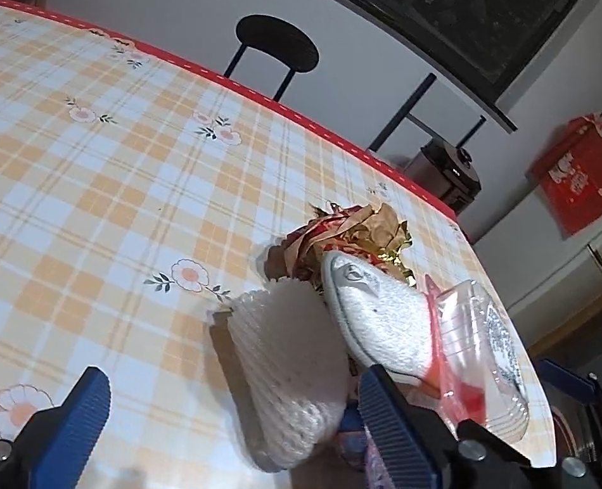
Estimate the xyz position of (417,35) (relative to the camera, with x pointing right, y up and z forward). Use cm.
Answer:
(48.8, 82.6, 134.6)

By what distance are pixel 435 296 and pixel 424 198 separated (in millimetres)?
431

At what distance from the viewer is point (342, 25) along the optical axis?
1.227 meters

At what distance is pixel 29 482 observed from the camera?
0.054 m

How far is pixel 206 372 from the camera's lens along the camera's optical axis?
0.826ft

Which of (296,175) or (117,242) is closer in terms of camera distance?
(117,242)

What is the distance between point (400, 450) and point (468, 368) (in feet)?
0.680

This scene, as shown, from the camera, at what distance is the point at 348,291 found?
0.741 feet

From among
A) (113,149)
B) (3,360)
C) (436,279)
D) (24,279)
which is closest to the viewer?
(3,360)

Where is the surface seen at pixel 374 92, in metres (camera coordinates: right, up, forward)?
(0.305, 0.595, 1.445)

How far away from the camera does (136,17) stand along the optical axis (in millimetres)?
1077

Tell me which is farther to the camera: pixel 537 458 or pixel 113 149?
pixel 537 458

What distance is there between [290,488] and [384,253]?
0.244m

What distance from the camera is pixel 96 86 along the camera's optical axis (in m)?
0.391

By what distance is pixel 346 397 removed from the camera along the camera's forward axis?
247 mm

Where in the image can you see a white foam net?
[286, 373]

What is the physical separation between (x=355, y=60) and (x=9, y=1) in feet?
3.823

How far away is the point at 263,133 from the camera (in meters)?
0.515
